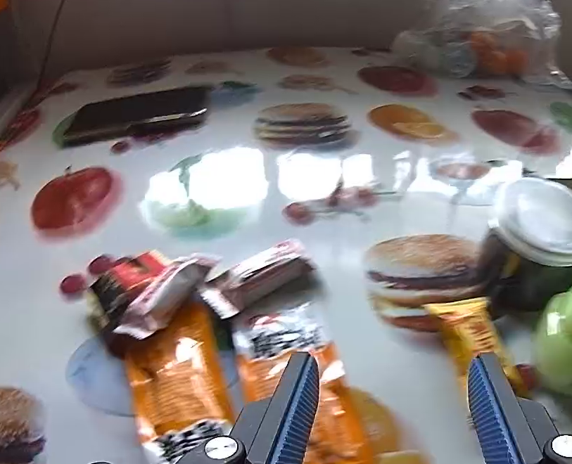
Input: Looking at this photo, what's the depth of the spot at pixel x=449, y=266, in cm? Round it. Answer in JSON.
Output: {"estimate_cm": 27}
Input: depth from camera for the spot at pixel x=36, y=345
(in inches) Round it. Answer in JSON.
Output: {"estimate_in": 10}
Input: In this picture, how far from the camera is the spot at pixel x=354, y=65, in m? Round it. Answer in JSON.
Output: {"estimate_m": 0.52}
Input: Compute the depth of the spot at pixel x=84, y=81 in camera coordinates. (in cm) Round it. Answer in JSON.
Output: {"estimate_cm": 53}
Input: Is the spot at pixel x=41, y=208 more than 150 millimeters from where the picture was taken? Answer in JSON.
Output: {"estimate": true}
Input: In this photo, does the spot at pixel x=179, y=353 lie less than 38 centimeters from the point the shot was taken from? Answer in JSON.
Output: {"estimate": true}
